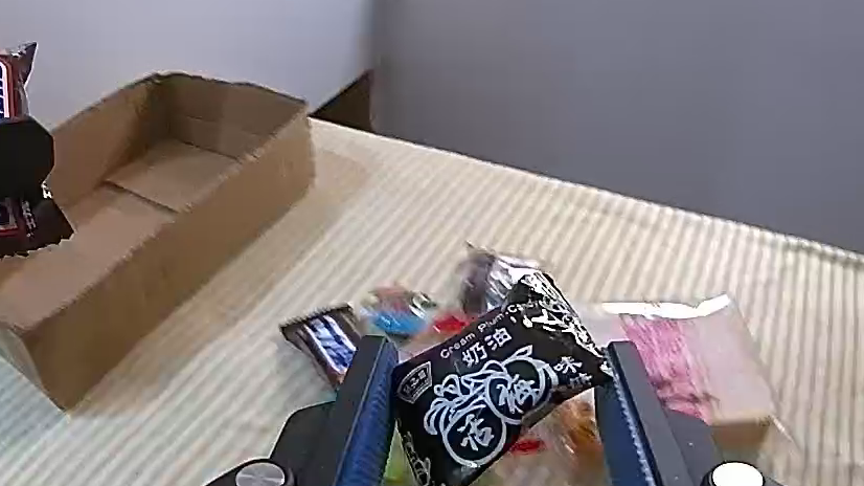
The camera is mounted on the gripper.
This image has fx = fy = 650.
Which border of the frame, left or right, lies nearest the box at <169, 175>?
A: left
B: right
Answer: A
If this photo were flipped left-to-right, on which side would the box at <169, 175> appear, right or left?
A: right
B: left
Answer: A
